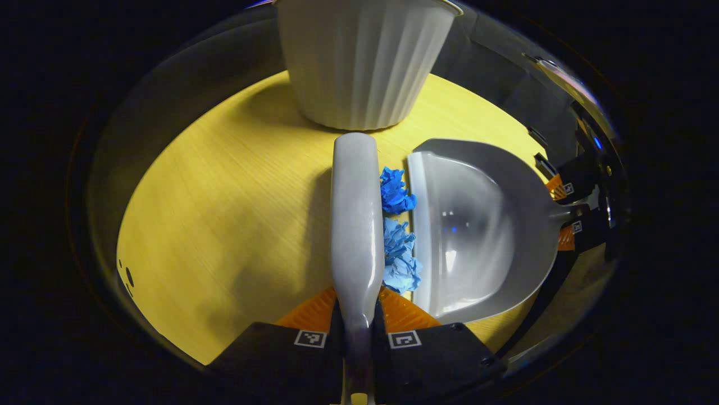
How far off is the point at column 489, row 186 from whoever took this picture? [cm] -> About 19.0 centimeters
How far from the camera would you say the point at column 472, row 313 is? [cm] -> About 12.4 centimeters
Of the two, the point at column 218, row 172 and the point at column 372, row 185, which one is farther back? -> The point at column 218, row 172
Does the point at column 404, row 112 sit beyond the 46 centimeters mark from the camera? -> No
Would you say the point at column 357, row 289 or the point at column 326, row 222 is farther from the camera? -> The point at column 326, row 222
